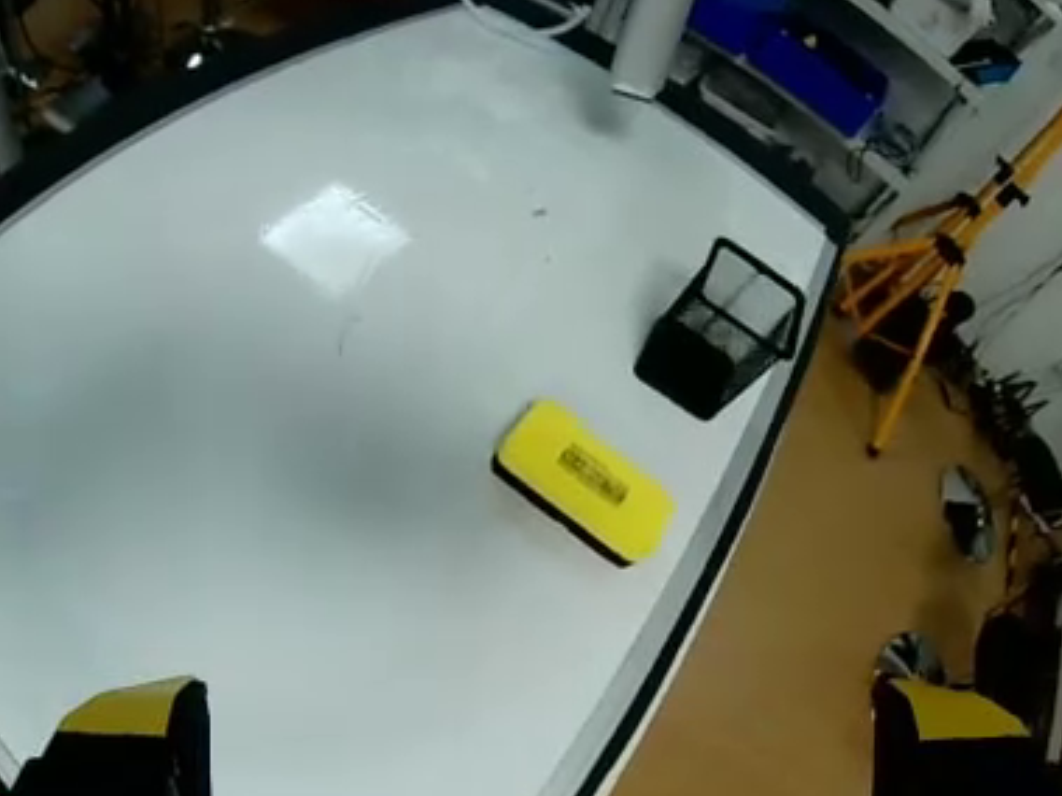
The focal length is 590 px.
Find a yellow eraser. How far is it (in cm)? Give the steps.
Position in the image: (556, 463)
Edge pixels: (513, 427), (659, 540)
Apparent span = √((659 − 513)² + (540 − 427)²) = 185 px
Physical span ≈ 11.1 cm
Distance from the camera = focal length × physical span ÷ apparent span = 590 × 11.1 ÷ 185 = 35.4 cm
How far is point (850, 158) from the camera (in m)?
1.840
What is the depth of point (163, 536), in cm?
27.6
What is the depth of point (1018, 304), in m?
1.906
